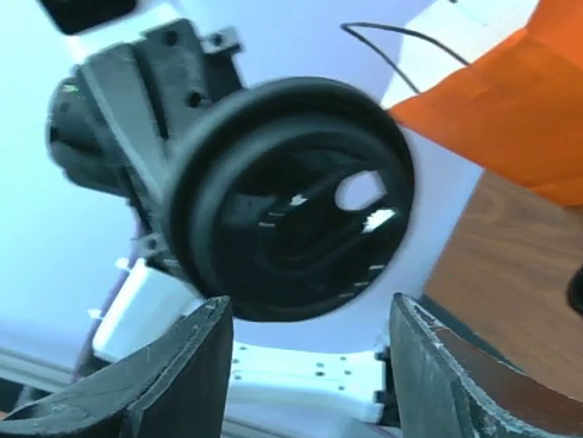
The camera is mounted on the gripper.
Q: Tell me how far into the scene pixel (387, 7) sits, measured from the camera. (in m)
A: Approx. 0.787 m.
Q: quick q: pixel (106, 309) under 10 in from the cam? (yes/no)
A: No.
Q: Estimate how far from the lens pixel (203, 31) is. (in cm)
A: Approx. 74.6 cm.
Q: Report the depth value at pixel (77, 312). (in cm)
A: Approx. 77.3 cm.
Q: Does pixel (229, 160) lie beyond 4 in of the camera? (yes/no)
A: Yes.
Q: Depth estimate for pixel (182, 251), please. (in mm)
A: Approx. 171 mm.
